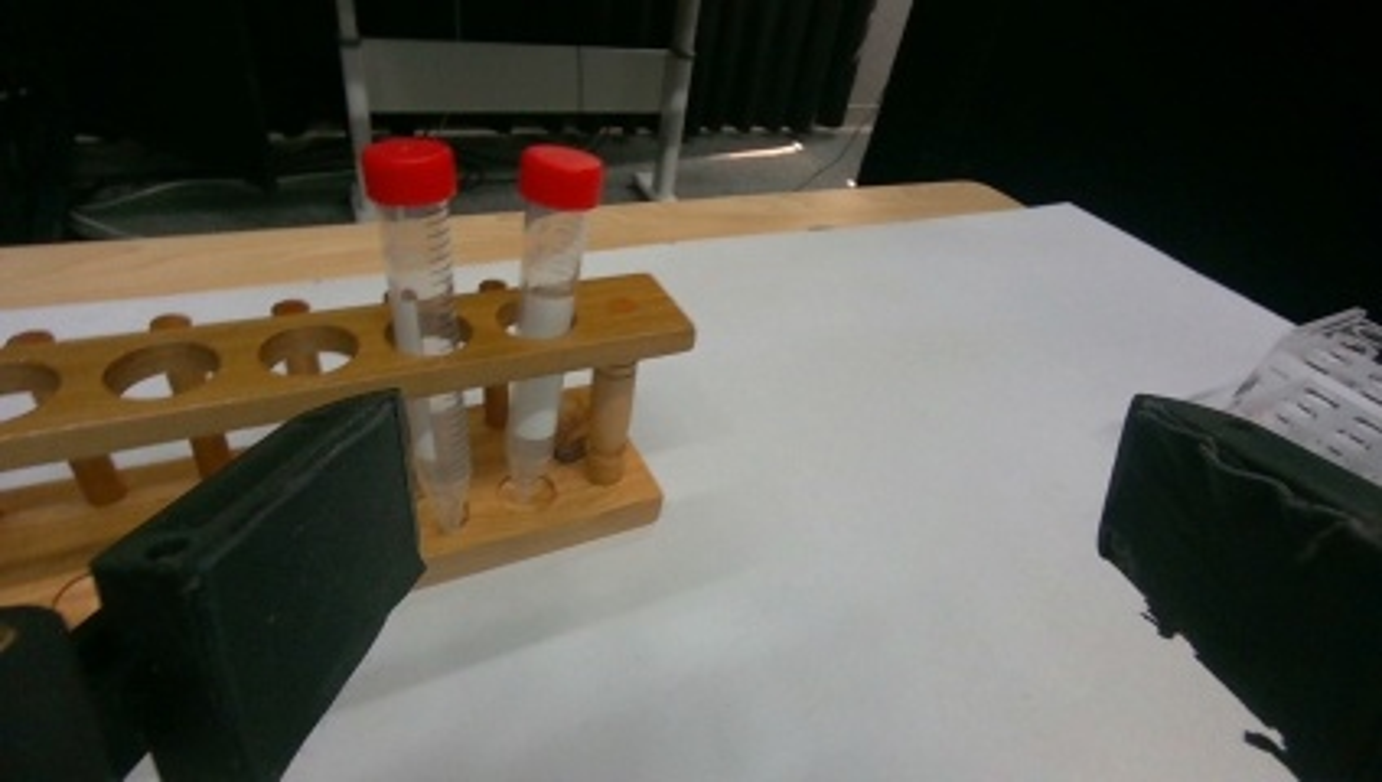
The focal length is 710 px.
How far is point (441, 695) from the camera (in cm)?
20.0
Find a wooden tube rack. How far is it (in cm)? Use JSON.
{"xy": [242, 366], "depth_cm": 16.9}
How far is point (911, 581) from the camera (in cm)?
26.1
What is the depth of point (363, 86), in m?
1.449
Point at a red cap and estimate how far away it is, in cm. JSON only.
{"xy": [558, 171], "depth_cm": 17.5}
